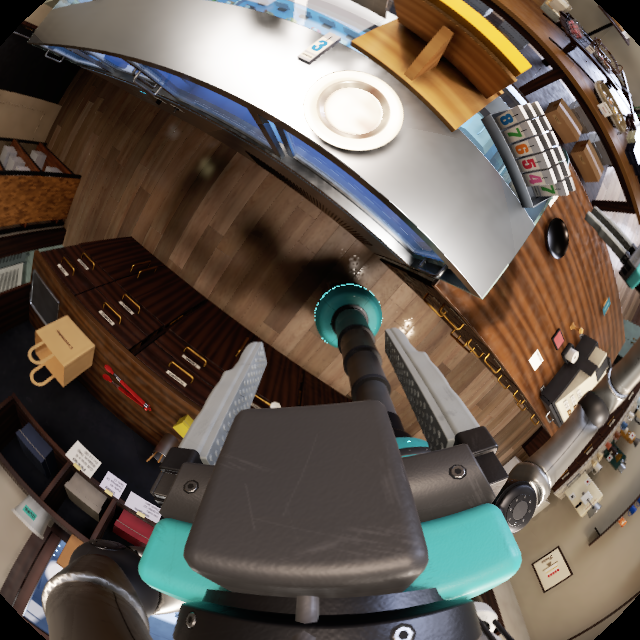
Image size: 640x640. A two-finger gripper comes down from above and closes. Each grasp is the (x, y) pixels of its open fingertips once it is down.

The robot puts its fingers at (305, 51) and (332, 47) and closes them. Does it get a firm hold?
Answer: No

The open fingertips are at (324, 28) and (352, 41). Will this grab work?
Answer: No

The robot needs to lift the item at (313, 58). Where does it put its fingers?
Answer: [[308, 44], [329, 54]]

